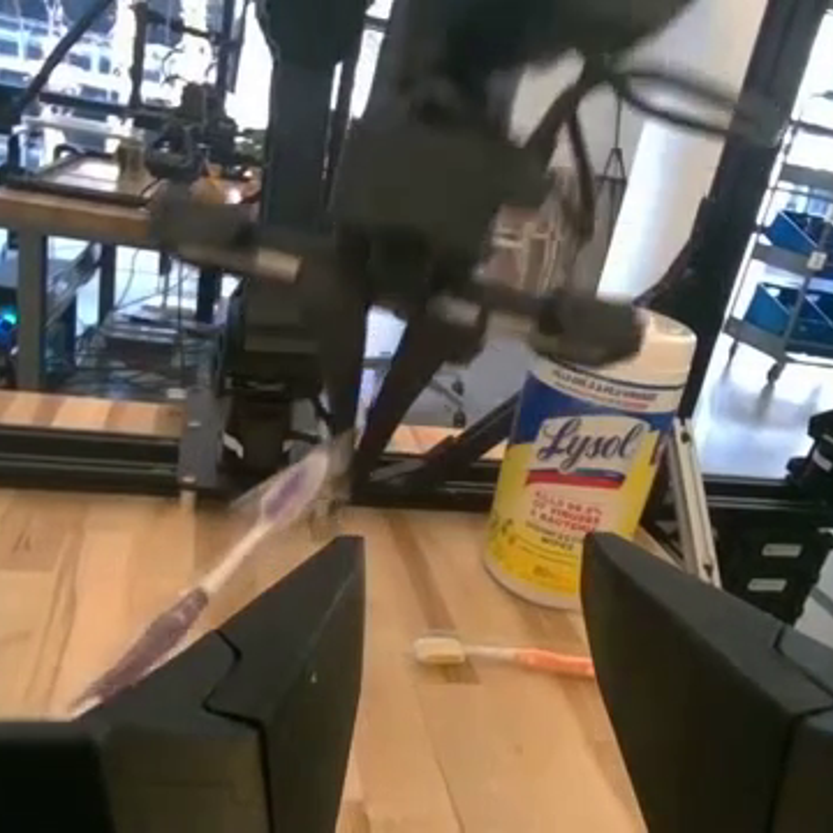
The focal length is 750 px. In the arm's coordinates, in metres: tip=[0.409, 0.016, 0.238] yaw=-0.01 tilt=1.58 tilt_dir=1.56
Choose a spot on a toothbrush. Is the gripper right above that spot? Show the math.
Toothbrush: pixel (438, 649)
Where the gripper would land: below the image
Offset right in the image ≈ 0.042 m
Offset up in the image ≈ 0.301 m
Image right, in the arm's axes = (cos(yaw), sin(yaw)) = (cos(-0.01), sin(-0.01)) = (1.000, -0.010)
Image up, in the arm's axes = (-sin(yaw), cos(yaw)) = (0.010, 1.000)
Move = offset right × image right + offset up × image up = 0.042 × (1.000, -0.010) + 0.301 × (0.010, 1.000) = (0.045, 0.301) m
Goal = tip + move = (0.409, 0.016) + (0.045, 0.301) = (0.454, 0.317) m
Distance to move = √(0.045² + 0.301²) = 0.304 m
Lined up (within 0.02 m)? 0.304 ≥ 0.02, so no
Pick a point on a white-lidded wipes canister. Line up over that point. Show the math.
White-lidded wipes canister: pixel (591, 424)
Where the gripper would land: below the image
Offset right in the image ≈ 0.122 m
Offset up in the image ≈ 0.372 m
Image right, in the arm's axes = (cos(yaw), sin(yaw)) = (cos(-0.01), sin(-0.01)) = (1.000, -0.010)
Image up, in the arm's axes = (-sin(yaw), cos(yaw)) = (0.010, 1.000)
Move = offset right × image right + offset up × image up = 0.122 × (1.000, -0.010) + 0.372 × (0.010, 1.000) = (0.126, 0.371) m
Goal = tip + move = (0.409, 0.016) + (0.126, 0.371) = (0.535, 0.387) m
Distance to move = √(0.126² + 0.371²) = 0.392 m
Lined up before the move (within 0.02 m)? 0.392 ≥ 0.02, so no
